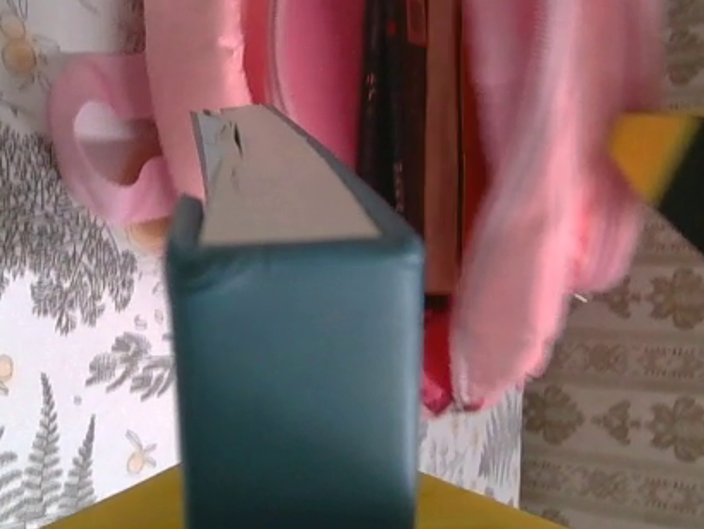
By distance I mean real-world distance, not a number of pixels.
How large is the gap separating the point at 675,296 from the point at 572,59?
24.02 inches

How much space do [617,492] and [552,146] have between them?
2.116ft

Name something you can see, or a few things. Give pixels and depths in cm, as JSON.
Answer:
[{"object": "teal book", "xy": [297, 359], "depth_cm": 4.5}]

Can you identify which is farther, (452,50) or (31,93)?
(452,50)

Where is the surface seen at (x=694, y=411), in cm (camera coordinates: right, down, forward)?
(35.7, 15.3, 74.1)

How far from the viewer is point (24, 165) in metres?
0.211

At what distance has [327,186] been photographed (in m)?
0.061

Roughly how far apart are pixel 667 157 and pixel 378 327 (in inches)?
9.45

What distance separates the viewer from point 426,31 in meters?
0.298

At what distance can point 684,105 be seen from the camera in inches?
31.25

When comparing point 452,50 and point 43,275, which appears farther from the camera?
point 452,50

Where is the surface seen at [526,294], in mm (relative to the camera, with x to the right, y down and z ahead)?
(60, 10, 238)

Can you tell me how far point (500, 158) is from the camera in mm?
237

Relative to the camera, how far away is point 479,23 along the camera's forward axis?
0.239 m

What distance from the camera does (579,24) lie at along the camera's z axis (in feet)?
0.760

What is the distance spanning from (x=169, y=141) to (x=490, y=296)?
0.128 metres

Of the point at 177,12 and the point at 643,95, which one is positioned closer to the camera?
the point at 177,12

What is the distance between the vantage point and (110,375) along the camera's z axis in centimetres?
24.5
